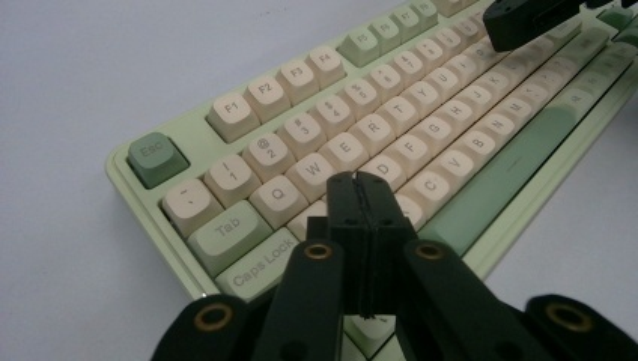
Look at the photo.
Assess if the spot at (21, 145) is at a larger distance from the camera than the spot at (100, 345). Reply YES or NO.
YES
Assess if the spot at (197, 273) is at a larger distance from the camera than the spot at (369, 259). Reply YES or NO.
YES
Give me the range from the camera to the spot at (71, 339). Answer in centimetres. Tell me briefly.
12.6cm.
